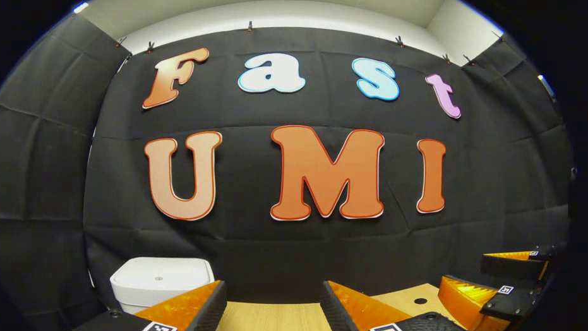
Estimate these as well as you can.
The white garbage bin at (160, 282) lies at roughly 270 millimeters from the camera.
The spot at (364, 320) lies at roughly 72 millimeters from the camera.
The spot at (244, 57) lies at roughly 750 millimeters from the camera.
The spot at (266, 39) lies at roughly 782 millimeters from the camera.
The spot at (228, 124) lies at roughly 667 millimeters from the camera.
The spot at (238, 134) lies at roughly 652 millimeters from the camera.
